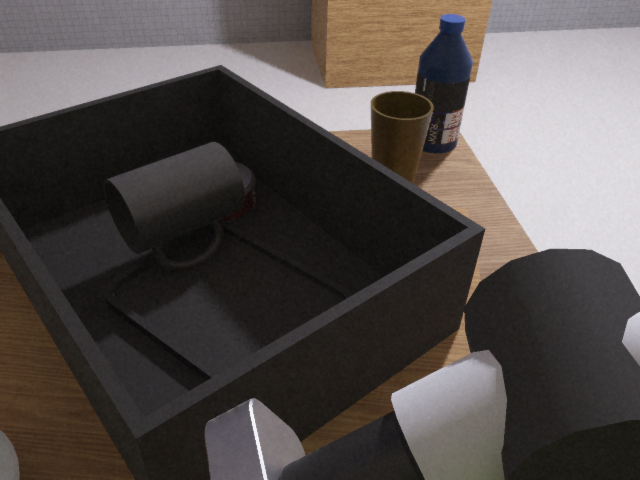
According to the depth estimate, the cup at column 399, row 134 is 636 millimetres from the camera.
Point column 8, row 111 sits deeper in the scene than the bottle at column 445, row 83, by 1630 millimetres.
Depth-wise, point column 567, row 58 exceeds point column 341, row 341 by 2488 millimetres.
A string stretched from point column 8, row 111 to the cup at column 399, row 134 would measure 2219 millimetres.
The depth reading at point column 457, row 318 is 523 millimetres.
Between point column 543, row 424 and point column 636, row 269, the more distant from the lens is point column 636, row 269.
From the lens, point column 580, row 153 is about 2188 millimetres away.
